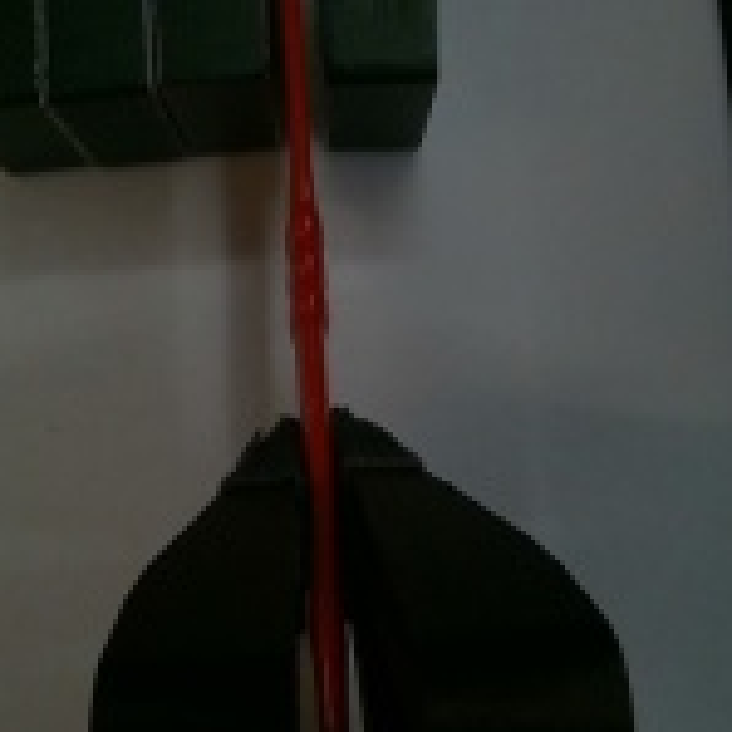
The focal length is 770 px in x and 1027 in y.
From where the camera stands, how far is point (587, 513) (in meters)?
0.17

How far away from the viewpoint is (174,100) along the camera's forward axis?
0.472 ft

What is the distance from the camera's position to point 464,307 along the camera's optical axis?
17.4 cm

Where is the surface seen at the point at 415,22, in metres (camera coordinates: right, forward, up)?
(0.009, 0.140, 0.047)

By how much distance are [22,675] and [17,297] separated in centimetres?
6.5

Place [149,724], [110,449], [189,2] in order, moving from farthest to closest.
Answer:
[110,449] > [189,2] > [149,724]

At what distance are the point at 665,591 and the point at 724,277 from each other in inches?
2.09

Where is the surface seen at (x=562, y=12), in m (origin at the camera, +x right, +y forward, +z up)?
(0.044, 0.179, 0.060)

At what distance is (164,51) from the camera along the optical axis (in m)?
0.14

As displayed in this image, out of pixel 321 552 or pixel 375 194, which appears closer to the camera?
pixel 321 552

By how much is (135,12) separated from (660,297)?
12.0 centimetres

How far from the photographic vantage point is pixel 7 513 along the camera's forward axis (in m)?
0.17

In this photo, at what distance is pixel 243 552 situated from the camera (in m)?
0.09

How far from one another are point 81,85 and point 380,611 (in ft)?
0.31

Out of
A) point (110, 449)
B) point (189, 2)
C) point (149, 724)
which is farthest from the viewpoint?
point (110, 449)

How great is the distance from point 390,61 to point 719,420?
0.09m

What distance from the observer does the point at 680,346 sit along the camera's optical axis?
0.576 ft

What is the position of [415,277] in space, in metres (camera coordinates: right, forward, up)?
(0.011, 0.174, 0.015)

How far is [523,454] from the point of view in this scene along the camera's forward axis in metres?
0.17

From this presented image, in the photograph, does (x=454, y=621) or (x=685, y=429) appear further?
(x=685, y=429)

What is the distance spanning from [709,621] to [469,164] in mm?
90

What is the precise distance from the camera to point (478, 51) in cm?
17.7

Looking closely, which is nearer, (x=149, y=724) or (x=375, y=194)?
(x=149, y=724)
